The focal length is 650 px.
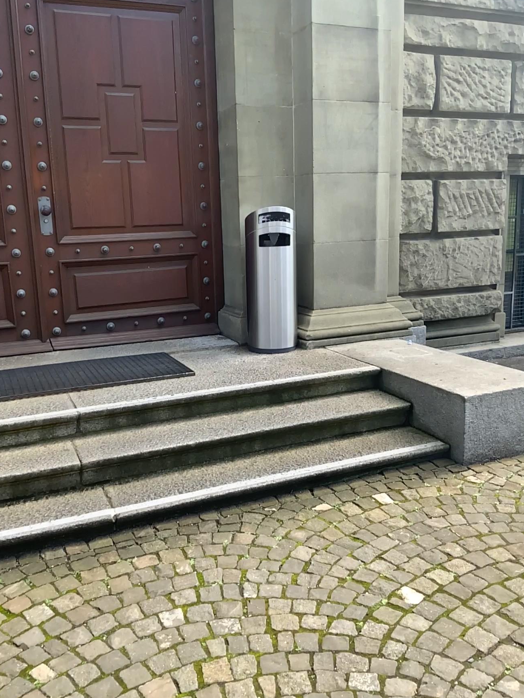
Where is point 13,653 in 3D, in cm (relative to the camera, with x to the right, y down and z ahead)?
(-82, 101, 216)

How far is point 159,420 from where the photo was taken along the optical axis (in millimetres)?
3648

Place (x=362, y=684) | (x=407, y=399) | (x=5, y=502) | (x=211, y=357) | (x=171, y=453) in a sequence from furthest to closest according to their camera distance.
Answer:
(x=211, y=357) → (x=407, y=399) → (x=171, y=453) → (x=5, y=502) → (x=362, y=684)

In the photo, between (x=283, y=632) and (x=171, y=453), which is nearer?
(x=283, y=632)

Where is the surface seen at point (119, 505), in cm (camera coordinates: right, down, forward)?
(-66, 72, 300)

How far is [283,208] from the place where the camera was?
15.8 ft

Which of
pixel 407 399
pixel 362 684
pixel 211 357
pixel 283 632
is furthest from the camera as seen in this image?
pixel 211 357

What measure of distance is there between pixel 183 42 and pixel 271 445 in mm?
3203

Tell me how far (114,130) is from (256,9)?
53.9 inches

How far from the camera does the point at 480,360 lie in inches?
167

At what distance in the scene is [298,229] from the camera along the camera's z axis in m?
4.90

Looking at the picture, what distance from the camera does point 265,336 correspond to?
4.68 m

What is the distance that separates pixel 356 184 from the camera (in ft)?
16.2

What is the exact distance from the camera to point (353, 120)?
482cm

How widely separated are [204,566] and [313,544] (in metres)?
0.48

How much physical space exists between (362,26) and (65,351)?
3.20 meters

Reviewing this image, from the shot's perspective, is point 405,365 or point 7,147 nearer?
point 405,365

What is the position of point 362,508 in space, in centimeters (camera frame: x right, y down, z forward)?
(48, 76, 312)

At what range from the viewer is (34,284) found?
15.5 feet

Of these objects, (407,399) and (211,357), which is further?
(211,357)

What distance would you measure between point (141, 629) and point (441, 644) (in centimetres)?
102

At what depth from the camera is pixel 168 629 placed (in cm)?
228

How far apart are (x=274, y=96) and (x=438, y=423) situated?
8.81ft
